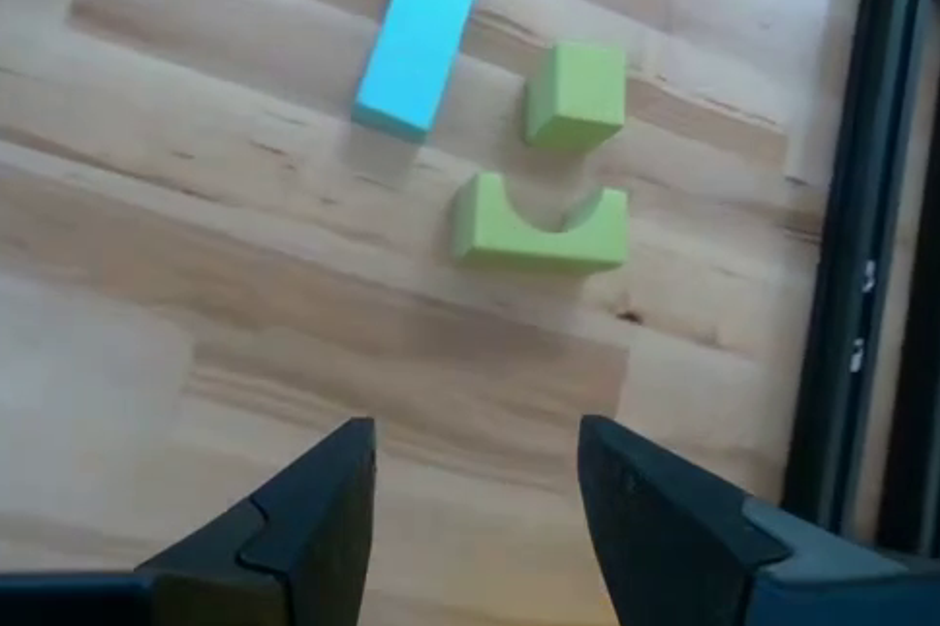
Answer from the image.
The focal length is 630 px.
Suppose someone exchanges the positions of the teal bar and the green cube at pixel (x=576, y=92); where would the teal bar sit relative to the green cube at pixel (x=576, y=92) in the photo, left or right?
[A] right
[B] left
A
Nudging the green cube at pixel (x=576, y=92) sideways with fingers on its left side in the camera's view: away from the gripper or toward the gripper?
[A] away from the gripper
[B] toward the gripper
A
